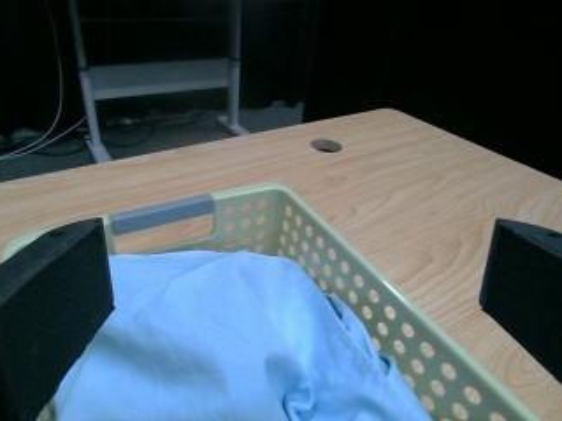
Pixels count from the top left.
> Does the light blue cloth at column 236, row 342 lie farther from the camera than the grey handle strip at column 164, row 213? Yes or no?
no
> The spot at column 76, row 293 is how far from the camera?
approx. 7.4cm
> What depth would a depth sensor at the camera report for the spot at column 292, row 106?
approx. 255.6cm
